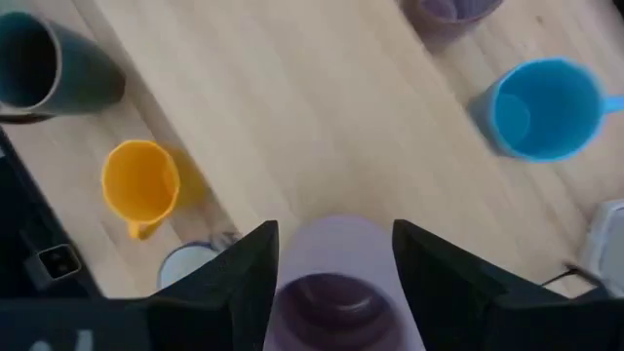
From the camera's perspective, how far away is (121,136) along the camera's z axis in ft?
1.414

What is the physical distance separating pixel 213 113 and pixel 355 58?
0.392 ft

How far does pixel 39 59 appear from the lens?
36.3 cm

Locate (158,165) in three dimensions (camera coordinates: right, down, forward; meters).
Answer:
(-0.192, -0.014, 0.403)

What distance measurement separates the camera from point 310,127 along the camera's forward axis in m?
0.245

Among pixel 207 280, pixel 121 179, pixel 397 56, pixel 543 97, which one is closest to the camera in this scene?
pixel 207 280

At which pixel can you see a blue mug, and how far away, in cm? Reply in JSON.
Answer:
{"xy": [541, 107], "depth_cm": 32.7}

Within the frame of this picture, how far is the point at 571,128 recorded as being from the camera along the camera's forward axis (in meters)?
0.287

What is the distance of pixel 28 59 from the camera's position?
1.169 ft

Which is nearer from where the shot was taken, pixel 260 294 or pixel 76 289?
pixel 260 294

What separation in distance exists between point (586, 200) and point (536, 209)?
0.169 feet

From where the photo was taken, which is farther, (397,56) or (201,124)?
(201,124)

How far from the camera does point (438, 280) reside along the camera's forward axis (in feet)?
0.248

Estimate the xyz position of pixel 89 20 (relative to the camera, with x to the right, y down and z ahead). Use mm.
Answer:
(-299, -211, 428)

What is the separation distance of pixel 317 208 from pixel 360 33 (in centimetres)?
13.5

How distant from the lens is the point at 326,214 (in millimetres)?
248

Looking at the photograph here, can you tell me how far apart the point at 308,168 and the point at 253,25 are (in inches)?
4.69

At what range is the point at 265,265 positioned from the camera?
0.285 feet
